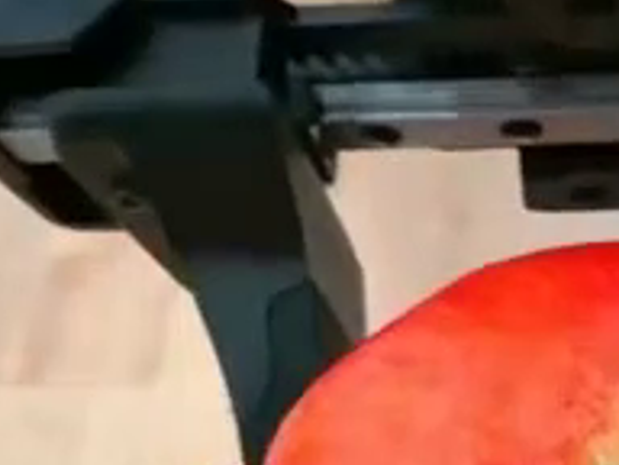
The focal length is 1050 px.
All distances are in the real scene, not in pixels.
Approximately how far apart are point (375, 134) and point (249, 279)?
0.100 feet

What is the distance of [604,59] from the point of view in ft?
0.460

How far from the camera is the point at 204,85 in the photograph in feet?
0.434

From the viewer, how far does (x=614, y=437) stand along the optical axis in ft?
0.289

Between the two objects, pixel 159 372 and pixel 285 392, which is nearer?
pixel 285 392

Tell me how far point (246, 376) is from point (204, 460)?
6.98 inches

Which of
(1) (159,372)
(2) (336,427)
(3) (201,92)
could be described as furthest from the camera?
(1) (159,372)

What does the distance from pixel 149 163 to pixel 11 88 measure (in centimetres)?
2.3

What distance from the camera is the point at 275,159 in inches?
5.15

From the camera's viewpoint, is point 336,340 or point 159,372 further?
point 159,372

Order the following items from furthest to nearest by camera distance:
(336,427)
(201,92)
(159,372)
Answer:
(159,372)
(201,92)
(336,427)

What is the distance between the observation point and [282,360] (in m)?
0.133

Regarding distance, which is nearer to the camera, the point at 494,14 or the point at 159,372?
the point at 494,14

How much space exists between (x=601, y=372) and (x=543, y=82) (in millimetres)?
62

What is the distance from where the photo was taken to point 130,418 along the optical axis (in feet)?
1.043

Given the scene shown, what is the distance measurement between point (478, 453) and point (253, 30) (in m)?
0.070

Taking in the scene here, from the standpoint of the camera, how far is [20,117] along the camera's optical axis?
15.0 cm

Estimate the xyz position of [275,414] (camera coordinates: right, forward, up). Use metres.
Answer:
(-0.004, 0.132, -0.023)

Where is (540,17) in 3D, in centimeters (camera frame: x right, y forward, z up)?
(2.9, 13.2, 2.7)

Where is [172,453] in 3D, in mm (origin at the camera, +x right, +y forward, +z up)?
(-38, 307, -63)

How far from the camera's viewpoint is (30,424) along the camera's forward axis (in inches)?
12.61

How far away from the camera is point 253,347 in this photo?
13.5cm
